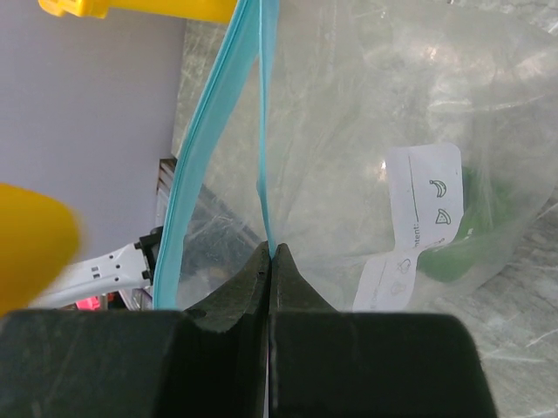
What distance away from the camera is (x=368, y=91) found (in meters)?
0.372

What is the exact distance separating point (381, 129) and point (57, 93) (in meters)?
0.573

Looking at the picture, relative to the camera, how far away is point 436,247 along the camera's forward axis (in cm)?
32.1

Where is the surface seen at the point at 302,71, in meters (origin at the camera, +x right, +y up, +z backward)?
(0.022, 0.175, -0.441)

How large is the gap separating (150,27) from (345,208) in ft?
1.727

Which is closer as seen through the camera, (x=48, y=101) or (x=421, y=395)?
(x=421, y=395)

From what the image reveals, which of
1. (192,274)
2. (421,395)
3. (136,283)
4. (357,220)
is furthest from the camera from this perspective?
(192,274)

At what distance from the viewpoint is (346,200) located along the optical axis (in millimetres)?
413

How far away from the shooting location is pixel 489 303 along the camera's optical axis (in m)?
0.305

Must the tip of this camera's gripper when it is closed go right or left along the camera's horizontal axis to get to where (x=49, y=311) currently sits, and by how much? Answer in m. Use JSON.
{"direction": "left", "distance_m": 0.019}

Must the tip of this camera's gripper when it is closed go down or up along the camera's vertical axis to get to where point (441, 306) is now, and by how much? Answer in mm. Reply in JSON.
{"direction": "down", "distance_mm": 80}

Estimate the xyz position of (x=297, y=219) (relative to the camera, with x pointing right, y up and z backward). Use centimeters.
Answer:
(1.7, -1.7, -47.6)

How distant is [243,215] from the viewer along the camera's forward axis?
1.902ft

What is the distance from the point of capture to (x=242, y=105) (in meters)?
0.545

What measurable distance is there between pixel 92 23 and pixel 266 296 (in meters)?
0.681

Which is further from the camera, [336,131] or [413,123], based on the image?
[336,131]

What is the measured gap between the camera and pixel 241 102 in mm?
548

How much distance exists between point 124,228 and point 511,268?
0.790 m

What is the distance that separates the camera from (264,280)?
100 mm

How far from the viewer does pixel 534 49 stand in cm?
26.0

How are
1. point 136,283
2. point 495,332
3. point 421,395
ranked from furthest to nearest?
point 136,283 → point 495,332 → point 421,395

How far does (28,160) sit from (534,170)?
2.502ft

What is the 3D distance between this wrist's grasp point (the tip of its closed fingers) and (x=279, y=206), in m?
0.341

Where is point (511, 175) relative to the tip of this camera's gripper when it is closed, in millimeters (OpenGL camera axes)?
(192, 45, -132)

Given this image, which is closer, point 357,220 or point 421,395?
point 421,395

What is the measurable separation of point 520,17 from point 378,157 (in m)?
0.165

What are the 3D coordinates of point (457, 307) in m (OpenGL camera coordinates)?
(0.165, -0.097, -0.327)
